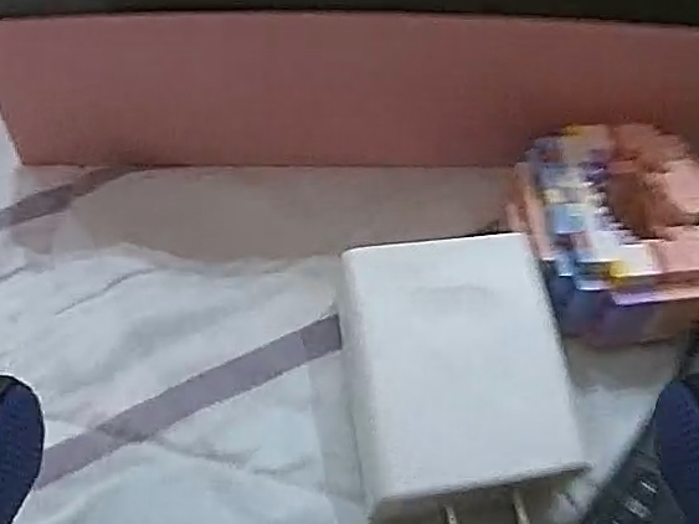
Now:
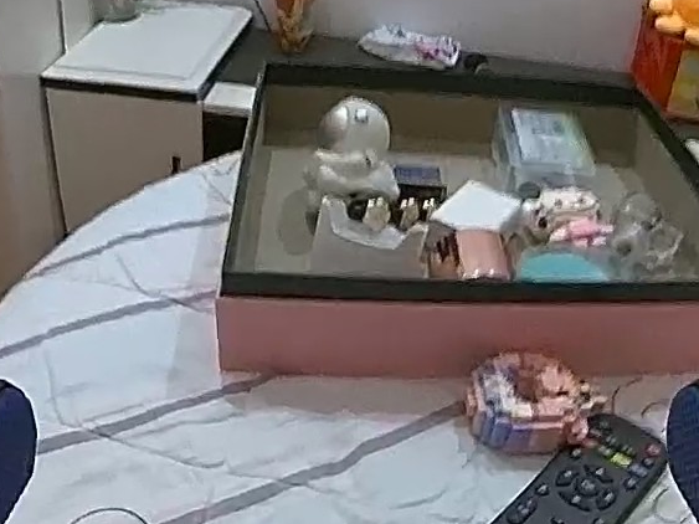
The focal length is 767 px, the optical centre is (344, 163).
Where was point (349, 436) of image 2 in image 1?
[262, 315]
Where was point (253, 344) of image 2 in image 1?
[64, 111]
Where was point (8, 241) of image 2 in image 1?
out of view
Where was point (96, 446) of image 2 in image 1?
out of view
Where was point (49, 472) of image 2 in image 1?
out of view
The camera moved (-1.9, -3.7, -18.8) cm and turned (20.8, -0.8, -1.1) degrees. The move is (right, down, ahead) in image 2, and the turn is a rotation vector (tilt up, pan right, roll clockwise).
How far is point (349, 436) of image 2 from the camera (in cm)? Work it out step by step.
In image 1: (262, 315)
Lens distortion: too large to triangulate
Estimated depth ≈ 32.4 cm
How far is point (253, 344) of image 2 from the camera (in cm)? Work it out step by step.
In image 1: (64, 111)
Lens distortion: too large to triangulate
Estimated depth ≈ 34.7 cm
